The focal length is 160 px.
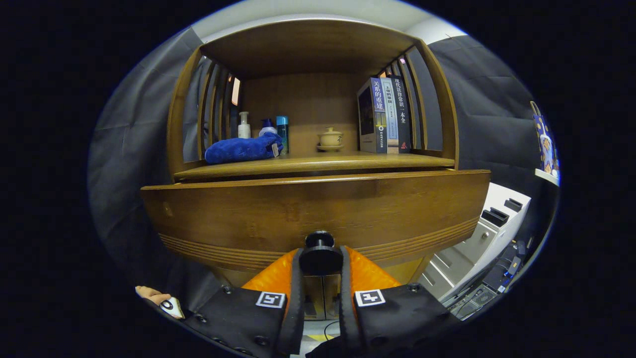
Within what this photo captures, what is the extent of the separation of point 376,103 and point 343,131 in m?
0.229

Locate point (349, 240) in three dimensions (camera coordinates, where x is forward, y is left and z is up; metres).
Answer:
(0.154, -0.027, -0.063)

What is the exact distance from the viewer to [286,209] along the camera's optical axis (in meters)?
0.141

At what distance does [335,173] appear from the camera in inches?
9.62

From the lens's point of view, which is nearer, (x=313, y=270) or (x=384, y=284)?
(x=384, y=284)

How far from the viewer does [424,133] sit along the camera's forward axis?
32.5cm

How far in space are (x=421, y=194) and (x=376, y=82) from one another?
0.383 meters

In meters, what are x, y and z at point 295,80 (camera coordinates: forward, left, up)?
(0.500, 0.106, 0.468)

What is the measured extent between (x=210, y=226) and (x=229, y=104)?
0.495 m

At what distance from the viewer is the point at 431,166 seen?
25.2cm

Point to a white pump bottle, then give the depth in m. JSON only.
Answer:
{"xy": [244, 126], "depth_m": 0.492}

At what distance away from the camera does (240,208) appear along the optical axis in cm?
13.8

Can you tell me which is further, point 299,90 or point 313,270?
point 299,90

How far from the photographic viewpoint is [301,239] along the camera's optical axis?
15.0cm

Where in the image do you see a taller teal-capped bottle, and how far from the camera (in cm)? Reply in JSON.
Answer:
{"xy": [282, 132], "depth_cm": 50.4}

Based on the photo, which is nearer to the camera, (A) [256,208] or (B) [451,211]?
(A) [256,208]

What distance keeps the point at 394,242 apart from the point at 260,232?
5.70 inches

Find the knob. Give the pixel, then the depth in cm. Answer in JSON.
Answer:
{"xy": [320, 254], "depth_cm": 11.3}

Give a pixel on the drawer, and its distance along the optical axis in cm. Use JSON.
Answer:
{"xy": [318, 214], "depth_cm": 14.4}

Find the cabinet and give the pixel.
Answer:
(175,124)

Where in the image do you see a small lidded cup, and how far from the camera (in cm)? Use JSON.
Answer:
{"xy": [330, 137], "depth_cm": 48.0}

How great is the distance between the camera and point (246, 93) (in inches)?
19.48

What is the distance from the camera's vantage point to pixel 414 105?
33.5 cm
